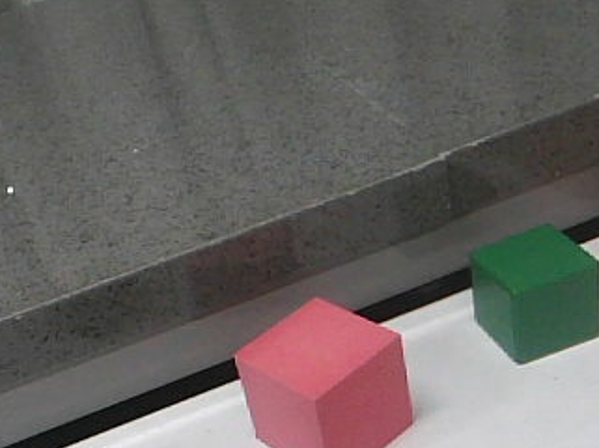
> Does a band rising from the image's bottom edge touch the pink cube at <323, 376> before it touches the green cube at <534, 282>?
Yes
> If you scanned the image starting at its left edge, which would you reach last, the green cube at <534, 282> or the pink cube at <323, 376>?
The green cube
> If the green cube at <534, 282> is pushed straight away from the pink cube at <323, 376>, which way does the green cube at <534, 282> slide in the image, left or right?
Right
> If this photo were flipped upside down, would the green cube at <534, 282> appear above the pink cube at <323, 376>?
No
